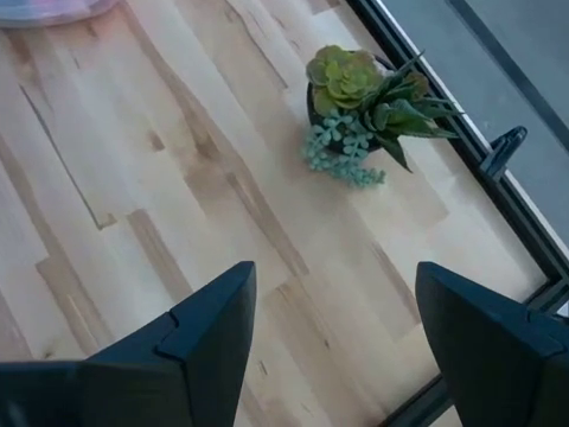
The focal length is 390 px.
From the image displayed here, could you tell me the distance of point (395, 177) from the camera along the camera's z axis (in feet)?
1.329

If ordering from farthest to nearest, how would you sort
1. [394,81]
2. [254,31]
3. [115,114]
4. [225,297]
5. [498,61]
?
1. [498,61]
2. [254,31]
3. [115,114]
4. [394,81]
5. [225,297]

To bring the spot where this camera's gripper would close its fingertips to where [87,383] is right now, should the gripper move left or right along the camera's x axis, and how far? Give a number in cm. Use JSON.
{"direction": "left", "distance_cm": 3.6}

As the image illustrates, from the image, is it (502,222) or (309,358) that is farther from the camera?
(502,222)

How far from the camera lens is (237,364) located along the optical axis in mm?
87

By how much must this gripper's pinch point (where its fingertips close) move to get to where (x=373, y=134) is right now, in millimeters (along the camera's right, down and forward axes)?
(62, -88, 229)

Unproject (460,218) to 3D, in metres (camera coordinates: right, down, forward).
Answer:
(0.189, 0.006, 0.402)

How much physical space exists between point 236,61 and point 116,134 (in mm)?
146

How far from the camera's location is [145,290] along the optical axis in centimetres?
34.8

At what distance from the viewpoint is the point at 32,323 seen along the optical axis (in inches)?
13.02

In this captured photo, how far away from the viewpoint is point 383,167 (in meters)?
0.406

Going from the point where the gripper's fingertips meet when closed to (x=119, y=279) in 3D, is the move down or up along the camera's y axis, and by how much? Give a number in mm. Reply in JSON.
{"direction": "down", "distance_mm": 39}

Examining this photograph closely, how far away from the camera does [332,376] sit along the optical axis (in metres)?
0.346

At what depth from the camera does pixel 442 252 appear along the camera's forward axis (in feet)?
1.278

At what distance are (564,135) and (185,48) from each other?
5.708 feet

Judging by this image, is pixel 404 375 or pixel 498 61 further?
pixel 498 61

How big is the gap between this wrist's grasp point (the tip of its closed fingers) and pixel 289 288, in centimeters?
26.0

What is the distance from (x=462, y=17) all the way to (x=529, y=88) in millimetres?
431

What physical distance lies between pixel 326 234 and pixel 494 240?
18.6 cm

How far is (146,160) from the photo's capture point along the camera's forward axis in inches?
14.92

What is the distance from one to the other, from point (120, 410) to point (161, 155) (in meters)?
0.362

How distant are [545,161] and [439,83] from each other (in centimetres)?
141.1

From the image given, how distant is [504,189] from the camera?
402mm

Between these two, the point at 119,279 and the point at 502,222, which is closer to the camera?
the point at 119,279

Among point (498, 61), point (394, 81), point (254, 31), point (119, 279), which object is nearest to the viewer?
point (394, 81)

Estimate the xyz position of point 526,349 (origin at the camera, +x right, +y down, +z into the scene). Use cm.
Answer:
(3.9, 2.2, 6.0)

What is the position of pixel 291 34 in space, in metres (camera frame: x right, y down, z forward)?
(0.008, -0.202, 0.437)
